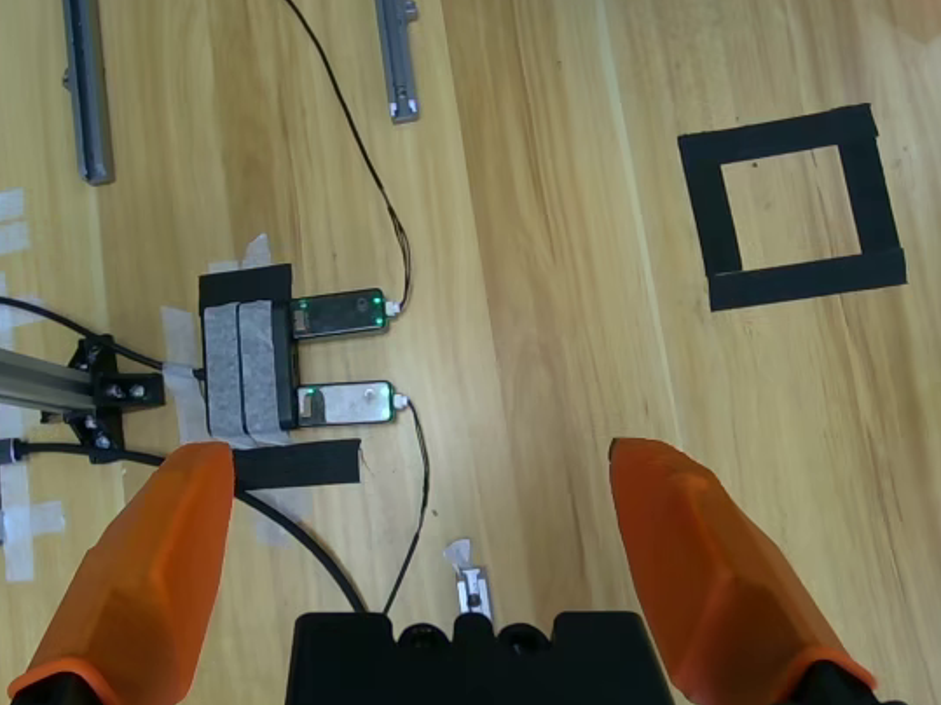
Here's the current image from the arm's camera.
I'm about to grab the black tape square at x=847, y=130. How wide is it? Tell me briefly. Just about 102 mm.
